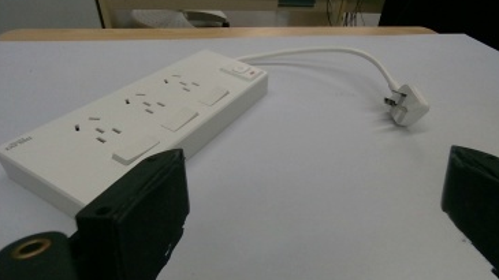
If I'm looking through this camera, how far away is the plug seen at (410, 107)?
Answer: around 29.9 centimeters
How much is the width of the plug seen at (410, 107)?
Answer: around 3.6 centimeters
